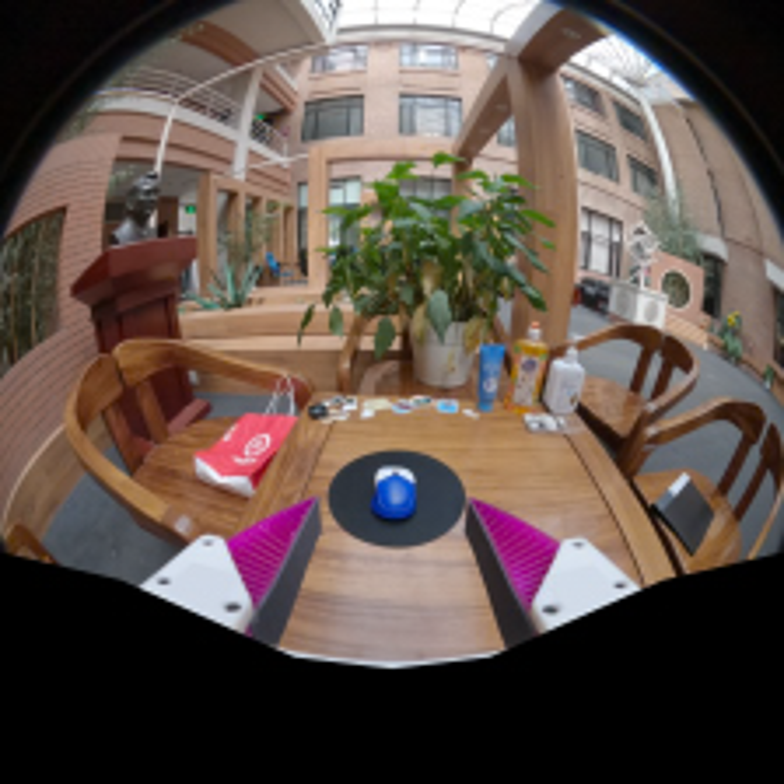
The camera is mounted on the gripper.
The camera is 353 mm above the work surface.
